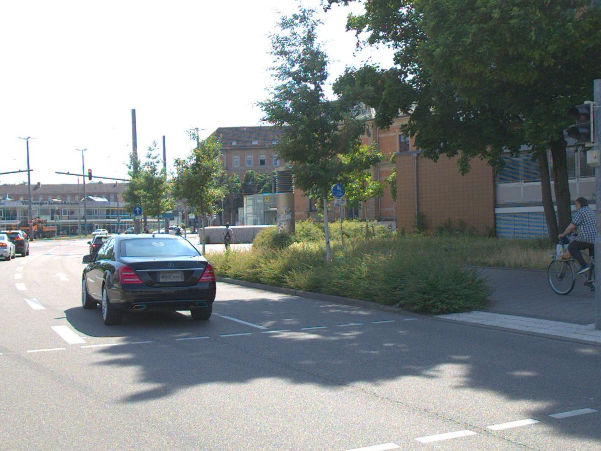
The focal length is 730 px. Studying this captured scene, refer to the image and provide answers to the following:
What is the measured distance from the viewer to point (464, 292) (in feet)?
43.9

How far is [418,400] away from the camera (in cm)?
660

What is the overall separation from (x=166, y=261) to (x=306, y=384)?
15.9ft

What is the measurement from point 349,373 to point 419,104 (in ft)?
59.0

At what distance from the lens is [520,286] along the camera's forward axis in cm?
1601

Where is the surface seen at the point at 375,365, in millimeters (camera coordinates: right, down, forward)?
(857, 1532, 8333)

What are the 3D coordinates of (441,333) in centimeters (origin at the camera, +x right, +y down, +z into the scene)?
(210, 153, 1083)

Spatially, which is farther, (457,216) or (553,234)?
(457,216)

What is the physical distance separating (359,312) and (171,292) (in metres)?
3.91

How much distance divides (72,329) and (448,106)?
52.9 feet

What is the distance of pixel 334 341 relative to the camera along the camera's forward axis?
1030 centimetres

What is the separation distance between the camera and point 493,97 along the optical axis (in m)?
20.1

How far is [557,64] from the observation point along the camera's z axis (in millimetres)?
18013

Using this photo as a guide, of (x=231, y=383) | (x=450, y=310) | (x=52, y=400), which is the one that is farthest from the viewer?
(x=450, y=310)

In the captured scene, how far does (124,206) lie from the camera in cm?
5044

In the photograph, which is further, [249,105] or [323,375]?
[249,105]

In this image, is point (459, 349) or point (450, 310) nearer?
point (459, 349)

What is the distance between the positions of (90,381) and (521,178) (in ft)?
103

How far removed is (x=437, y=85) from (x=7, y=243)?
2904 centimetres

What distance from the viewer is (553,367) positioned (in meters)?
8.01

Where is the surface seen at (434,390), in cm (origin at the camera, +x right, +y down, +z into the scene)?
(130, 152, 702)

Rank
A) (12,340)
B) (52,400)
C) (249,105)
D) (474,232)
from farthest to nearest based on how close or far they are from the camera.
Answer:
(474,232) > (249,105) > (12,340) > (52,400)

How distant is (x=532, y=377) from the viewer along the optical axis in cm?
751
